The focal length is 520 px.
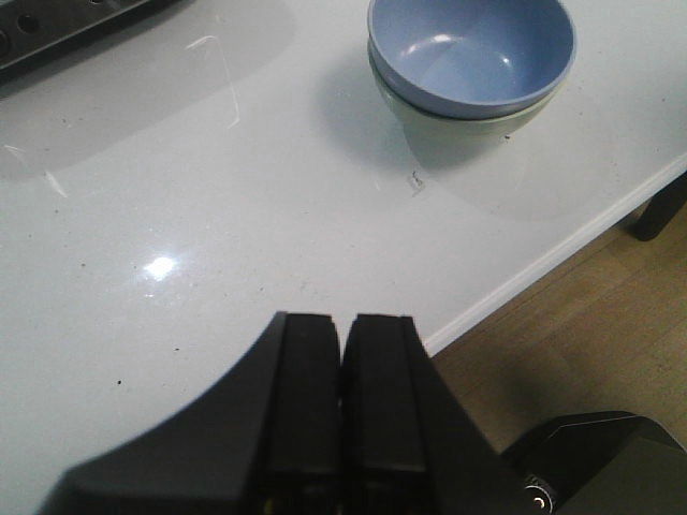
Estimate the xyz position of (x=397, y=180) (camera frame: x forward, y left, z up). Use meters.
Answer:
(0.373, -0.038, 0.037)

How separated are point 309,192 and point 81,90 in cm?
21.4

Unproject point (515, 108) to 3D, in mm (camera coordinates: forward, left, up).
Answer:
(321, -104, 76)

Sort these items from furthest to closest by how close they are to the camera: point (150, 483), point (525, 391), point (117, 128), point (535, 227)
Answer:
point (525, 391), point (117, 128), point (535, 227), point (150, 483)

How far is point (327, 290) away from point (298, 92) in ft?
0.554

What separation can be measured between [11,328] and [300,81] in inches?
10.54

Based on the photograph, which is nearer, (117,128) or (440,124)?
(440,124)

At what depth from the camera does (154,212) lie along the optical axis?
1.214ft

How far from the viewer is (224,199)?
373 millimetres

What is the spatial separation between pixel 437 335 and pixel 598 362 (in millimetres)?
825

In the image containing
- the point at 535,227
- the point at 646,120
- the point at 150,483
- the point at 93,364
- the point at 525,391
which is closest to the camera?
the point at 150,483

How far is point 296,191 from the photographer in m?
0.374

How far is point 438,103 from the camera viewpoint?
1.028 feet

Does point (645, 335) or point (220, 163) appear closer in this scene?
point (220, 163)

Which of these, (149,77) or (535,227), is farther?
(149,77)

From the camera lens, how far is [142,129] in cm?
40.5

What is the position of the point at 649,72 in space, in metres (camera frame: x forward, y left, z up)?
(0.403, -0.232, 0.122)

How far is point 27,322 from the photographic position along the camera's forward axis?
0.339 metres

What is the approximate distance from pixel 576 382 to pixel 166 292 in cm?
88.2

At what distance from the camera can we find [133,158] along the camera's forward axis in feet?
1.288

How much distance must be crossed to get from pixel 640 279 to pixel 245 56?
95.8 centimetres

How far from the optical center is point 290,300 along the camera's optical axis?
0.336 m

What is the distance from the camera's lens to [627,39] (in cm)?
41.9
